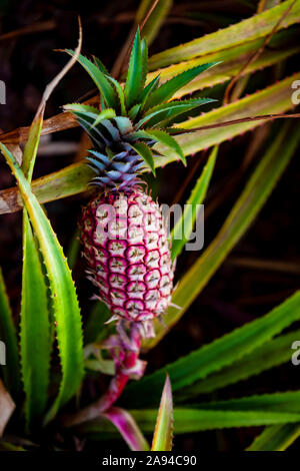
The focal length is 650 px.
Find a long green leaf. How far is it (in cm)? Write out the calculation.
Location: (34, 328)
Endpoints: (24, 209), (28, 426)
Apparent size = sqrt((28 - 24)^2 + (426 - 209)^2) = 217 px
True size: about 22.5 cm
Depth = focal length * true size / apparent size = 650 * 22.5 / 217 = 67.4 cm
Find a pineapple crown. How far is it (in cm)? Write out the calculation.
Location: (132, 117)
Endpoints: (100, 185), (146, 41)
Apparent size = sqrt((146 - 100)^2 + (185 - 41)^2) = 151 px
True size: about 13.5 cm
Depth = focal length * true size / apparent size = 650 * 13.5 / 151 = 58.1 cm
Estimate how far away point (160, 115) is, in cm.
59.6
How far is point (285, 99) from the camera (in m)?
0.783
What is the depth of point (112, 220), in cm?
58.5
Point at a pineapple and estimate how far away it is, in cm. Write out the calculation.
Location: (121, 186)
Endpoints: (125, 319), (137, 32)
Apparent size = sqrt((137 - 125)^2 + (319 - 32)^2) = 287 px
True size: about 26.0 cm
Depth = focal length * true size / apparent size = 650 * 26.0 / 287 = 58.9 cm
